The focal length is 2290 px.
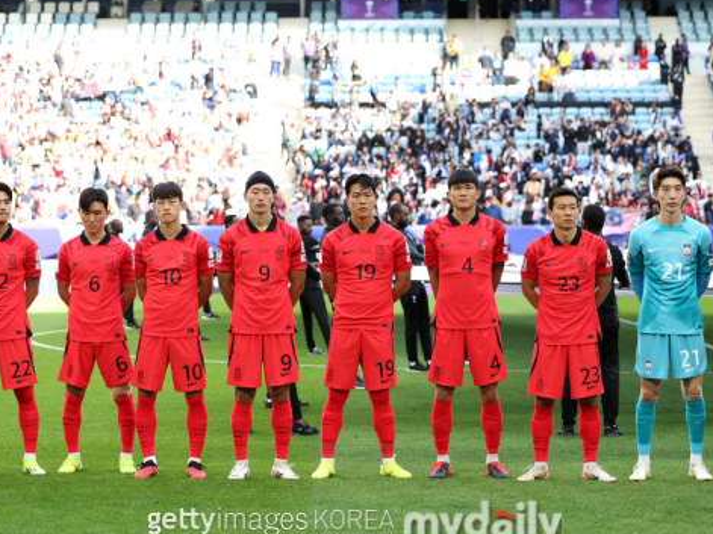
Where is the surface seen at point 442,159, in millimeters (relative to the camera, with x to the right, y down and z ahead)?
(2330, -2902, 61806)

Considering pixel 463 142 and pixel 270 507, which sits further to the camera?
pixel 463 142

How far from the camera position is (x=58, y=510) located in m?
13.4

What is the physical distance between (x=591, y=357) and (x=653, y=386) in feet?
1.68

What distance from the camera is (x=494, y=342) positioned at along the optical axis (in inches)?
597

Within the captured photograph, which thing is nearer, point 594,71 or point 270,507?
point 270,507

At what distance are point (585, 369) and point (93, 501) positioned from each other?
131 inches

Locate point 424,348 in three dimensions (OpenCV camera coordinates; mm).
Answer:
(824, 989, 27693)

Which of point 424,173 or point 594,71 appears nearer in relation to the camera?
point 424,173

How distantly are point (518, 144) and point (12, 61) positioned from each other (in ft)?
62.0

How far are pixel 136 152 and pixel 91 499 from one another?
167 feet

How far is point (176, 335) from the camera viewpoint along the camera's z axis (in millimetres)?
15289

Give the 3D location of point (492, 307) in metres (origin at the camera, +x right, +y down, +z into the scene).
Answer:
(0.91, 0.27, 15.36)

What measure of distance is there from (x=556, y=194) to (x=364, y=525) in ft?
11.3

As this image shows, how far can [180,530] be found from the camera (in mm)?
12527

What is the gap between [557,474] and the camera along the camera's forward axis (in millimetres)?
15492

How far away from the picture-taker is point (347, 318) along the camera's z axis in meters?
15.3

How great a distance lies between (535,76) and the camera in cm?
7243

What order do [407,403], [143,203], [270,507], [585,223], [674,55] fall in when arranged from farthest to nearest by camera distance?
[674,55] > [143,203] > [407,403] > [585,223] > [270,507]

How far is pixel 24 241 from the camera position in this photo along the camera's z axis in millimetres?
15933

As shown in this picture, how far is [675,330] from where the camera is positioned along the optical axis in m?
15.0

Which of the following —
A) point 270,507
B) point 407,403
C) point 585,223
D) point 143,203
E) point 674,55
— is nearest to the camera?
point 270,507

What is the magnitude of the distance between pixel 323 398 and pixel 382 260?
876 cm
